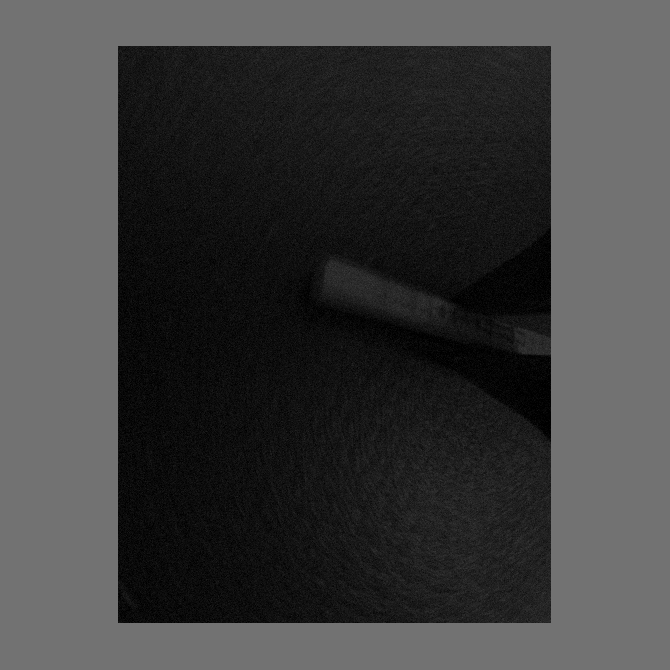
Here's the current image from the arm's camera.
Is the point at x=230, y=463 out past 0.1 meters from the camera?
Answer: no
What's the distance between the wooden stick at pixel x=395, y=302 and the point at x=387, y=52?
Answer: about 0.054 meters
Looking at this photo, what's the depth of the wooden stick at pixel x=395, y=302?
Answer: about 0.075 meters
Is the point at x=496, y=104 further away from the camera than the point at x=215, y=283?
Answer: yes
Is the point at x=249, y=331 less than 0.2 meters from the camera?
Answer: yes
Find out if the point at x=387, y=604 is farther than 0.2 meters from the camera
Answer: no
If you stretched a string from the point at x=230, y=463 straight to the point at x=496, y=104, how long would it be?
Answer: about 0.101 meters
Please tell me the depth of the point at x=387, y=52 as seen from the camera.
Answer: about 0.081 meters
